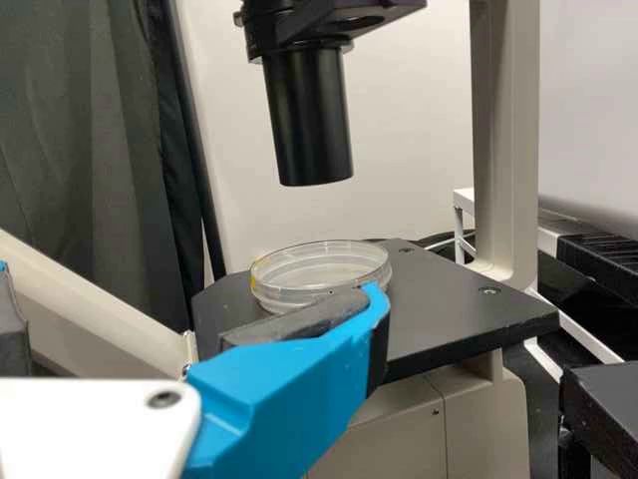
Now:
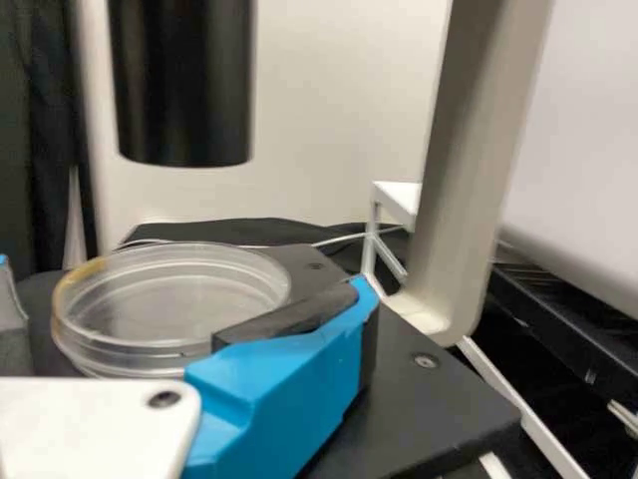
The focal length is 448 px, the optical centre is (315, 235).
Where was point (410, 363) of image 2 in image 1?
[479, 293]
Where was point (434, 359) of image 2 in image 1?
[496, 290]
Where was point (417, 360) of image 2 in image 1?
[484, 291]
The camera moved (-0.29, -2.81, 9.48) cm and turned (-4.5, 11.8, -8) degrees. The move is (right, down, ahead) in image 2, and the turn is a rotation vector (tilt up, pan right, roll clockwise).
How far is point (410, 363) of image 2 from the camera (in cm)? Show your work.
In image 1: (479, 293)
Lens distortion: small
With the camera's turn undone = (479, 293) rotated by (4.5, -11.8, 8) degrees = (373, 270)
Shift in y = 270 - 363 = -93 px
Pixels from centre = 270 - 235 = 35 px
Depth = (focal length * move down - pixels from centre * move ahead) / shift = (448 * (-2.81) - 35 * 9.48) / (-93) = (-1258.88 - 331.8) / (-93) = -1590.68 / (-93) = 17.1 cm
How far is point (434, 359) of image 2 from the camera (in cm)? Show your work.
In image 1: (496, 290)
Lens distortion: small
With the camera's turn undone = (496, 290) rotated by (4.5, -11.8, 8) degrees = (389, 269)
Shift in y = 269 - 359 = -90 px
Pixels from centre = 269 - 235 = 34 px
Depth = (focal length * move down - pixels from centre * move ahead) / shift = (448 * (-2.81) - 34 * 9.48) / (-90) = (-1258.88 - 322.32) / (-90) = -1581.2 / (-90) = 17.6 cm
